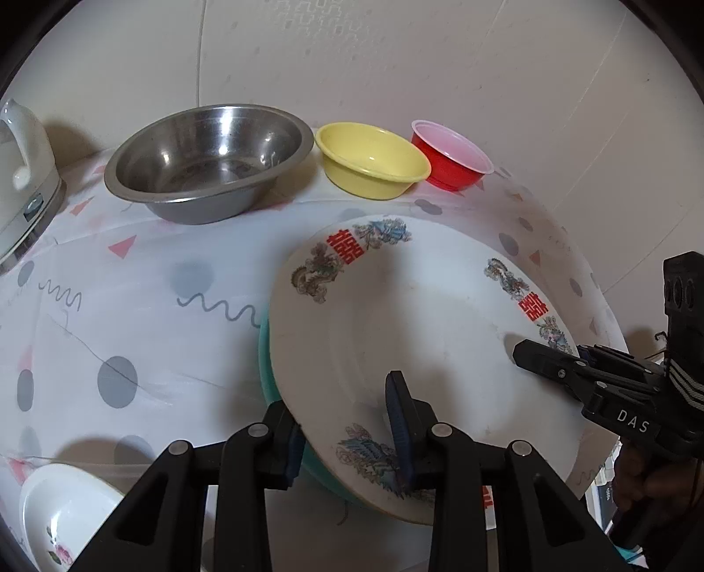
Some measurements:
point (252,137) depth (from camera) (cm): 21.5
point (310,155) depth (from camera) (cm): 26.2
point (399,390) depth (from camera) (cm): 9.9
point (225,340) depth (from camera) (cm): 14.4
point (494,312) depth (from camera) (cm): 18.2
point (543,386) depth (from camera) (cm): 15.0
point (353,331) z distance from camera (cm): 14.8
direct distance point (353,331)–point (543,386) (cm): 14.1
